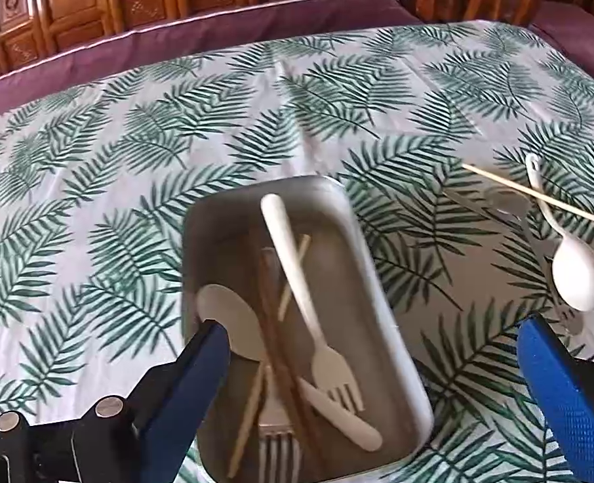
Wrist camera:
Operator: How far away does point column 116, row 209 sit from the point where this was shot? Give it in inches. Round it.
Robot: Somewhere near 15 inches.
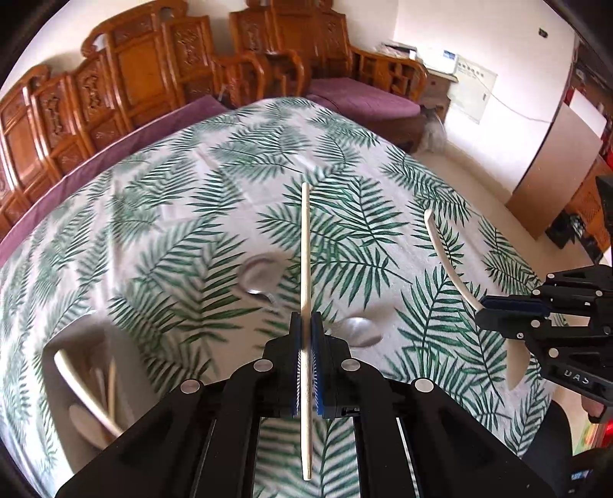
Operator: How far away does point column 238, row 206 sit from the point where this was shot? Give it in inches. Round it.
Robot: Somewhere near 11 inches.
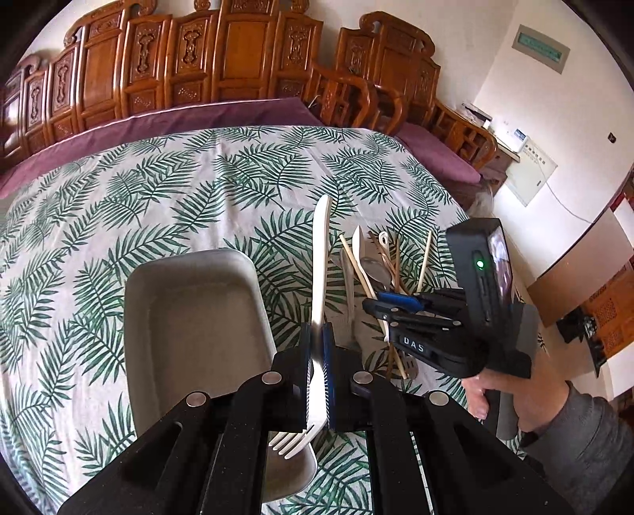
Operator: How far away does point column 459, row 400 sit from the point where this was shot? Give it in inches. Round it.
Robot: Somewhere near 9 inches.
